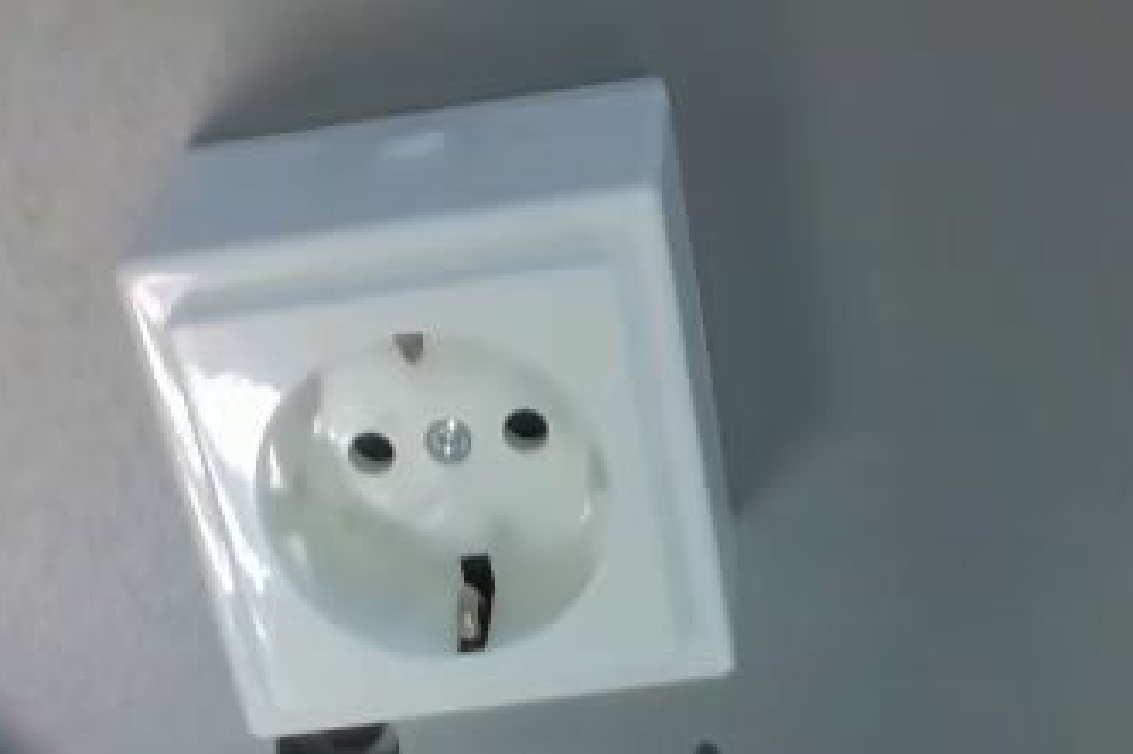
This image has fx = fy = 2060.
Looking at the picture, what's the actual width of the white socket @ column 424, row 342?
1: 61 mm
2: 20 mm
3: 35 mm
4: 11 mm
1

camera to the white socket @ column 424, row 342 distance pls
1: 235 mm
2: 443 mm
1

